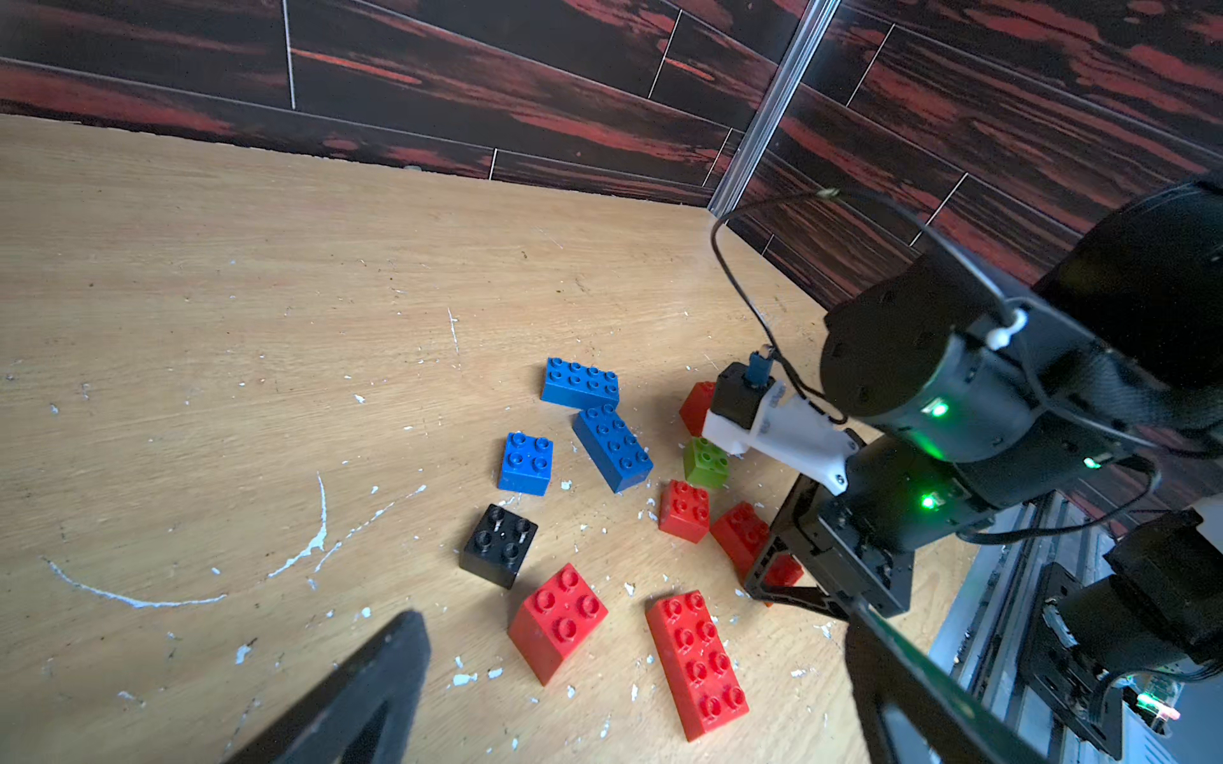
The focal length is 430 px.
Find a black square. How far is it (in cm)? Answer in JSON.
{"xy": [498, 542], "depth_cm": 23.7}
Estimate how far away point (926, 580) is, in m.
0.382
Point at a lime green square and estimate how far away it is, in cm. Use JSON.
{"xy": [705, 459], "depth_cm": 34.1}
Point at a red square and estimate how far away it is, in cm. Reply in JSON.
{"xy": [558, 619], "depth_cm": 20.6}
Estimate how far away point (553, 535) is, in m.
0.274
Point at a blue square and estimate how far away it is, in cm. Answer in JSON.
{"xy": [527, 463], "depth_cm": 27.9}
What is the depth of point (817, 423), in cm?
26.0
